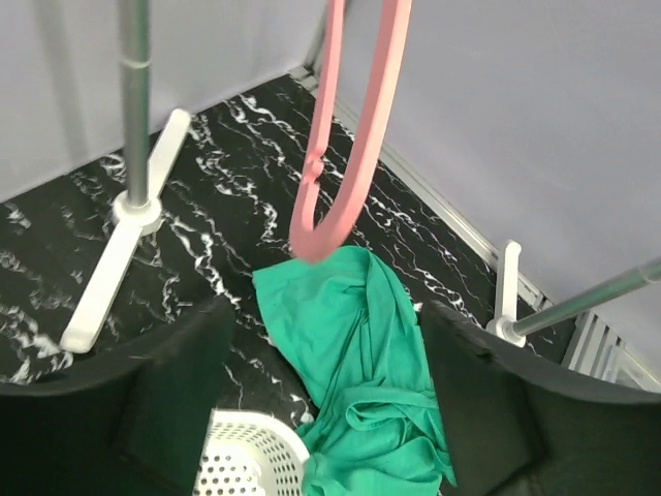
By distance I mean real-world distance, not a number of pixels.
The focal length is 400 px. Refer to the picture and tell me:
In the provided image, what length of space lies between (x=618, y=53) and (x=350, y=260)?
17.54 inches

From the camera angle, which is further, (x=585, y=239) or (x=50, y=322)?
(x=585, y=239)

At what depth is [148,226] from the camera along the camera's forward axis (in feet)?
1.691

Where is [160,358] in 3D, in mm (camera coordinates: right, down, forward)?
(-38, 23, 88)

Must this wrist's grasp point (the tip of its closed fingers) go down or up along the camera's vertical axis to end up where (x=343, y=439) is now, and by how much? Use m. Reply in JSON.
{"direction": "down", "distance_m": 0.195}

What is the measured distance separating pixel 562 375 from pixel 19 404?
0.286 ft

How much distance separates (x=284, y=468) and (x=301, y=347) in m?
0.146

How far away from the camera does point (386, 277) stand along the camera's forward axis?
0.575 metres

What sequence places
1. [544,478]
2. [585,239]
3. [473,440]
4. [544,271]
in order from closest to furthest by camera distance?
[544,478] → [473,440] → [585,239] → [544,271]

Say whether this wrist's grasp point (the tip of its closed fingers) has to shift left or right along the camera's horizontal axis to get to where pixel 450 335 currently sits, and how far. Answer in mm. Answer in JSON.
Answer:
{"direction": "right", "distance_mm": 36}

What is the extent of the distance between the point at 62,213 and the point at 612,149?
762 millimetres

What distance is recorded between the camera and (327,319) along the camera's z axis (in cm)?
55.0

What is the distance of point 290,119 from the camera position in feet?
2.338

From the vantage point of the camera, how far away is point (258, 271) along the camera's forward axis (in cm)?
55.4

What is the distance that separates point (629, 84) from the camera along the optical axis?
20.79 inches

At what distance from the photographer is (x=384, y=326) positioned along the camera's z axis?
54.0cm

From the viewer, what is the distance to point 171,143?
0.580 metres

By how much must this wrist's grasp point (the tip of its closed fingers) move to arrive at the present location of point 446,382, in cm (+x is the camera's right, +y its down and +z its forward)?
(3.6, 1.9, -3.1)

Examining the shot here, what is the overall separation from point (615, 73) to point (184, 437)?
662mm

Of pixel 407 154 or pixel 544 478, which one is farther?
pixel 407 154

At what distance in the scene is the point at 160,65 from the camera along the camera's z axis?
52.3 cm

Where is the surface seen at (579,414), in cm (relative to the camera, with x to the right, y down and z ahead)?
(3.5, 2.3, 5.6)

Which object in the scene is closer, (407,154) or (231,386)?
(231,386)

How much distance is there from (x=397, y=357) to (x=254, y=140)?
0.409 meters

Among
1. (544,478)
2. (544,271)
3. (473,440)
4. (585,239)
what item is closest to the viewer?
(544,478)

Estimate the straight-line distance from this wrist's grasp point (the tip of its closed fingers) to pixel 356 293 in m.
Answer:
0.433

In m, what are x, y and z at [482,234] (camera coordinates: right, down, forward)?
(0.289, -0.034, 0.770)
